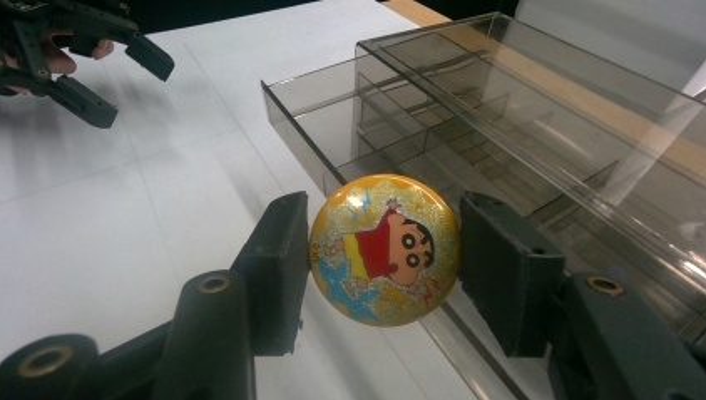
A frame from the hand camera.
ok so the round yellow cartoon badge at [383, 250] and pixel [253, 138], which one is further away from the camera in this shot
Looks like pixel [253, 138].
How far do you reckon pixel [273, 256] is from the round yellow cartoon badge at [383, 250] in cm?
Estimated: 2.7 cm.
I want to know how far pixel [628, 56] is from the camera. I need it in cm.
It's about 139.7 cm away.
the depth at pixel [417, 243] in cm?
8.6 cm, roughly.
